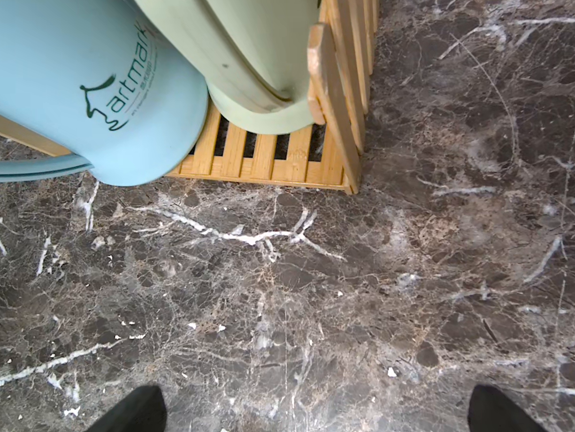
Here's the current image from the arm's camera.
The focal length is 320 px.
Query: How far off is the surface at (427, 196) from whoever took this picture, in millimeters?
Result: Around 258 millimeters.
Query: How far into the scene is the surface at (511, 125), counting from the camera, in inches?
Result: 9.8 inches from the camera.
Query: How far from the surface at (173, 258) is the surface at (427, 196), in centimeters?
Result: ~24.2 centimeters
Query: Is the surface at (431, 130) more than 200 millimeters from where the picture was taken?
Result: Yes.
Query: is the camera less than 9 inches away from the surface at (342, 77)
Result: Yes.
